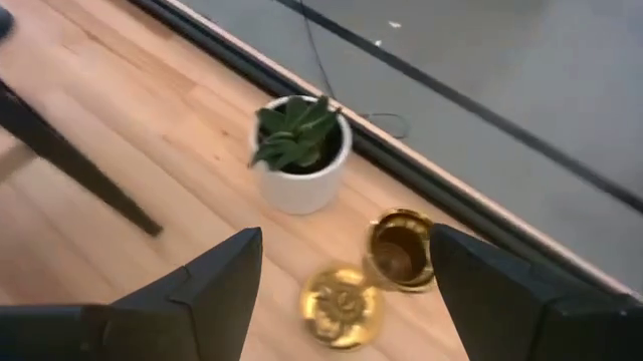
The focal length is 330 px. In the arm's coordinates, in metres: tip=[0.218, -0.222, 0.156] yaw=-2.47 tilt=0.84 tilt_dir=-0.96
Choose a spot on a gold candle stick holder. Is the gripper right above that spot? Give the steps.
Gold candle stick holder: at (340, 301)
Going straight down, the gripper lands at: (319, 302)
Error right in the picture ≈ 0.016 m
Error up in the picture ≈ 0.001 m
Picture right, in the arm's axes = (cos(yaw), sin(yaw)) = (cos(-2.47), sin(-2.47)) = (-0.783, -0.622)
Picture up, in the arm's axes = (-sin(yaw), cos(yaw)) = (0.622, -0.783)
Move = error right · picture right + error up · picture up = 0.016 · (-0.783, -0.622) + 0.001 · (0.622, -0.783) = (-0.012, -0.011) m
Target = tip + move = (0.218, -0.222) + (-0.012, -0.011) = (0.206, -0.233) m
Length of the move = √((-0.012)² + (-0.011)²) = 0.016 m
Lined up (within 0.02 m)? 0.016 < 0.02, so yes
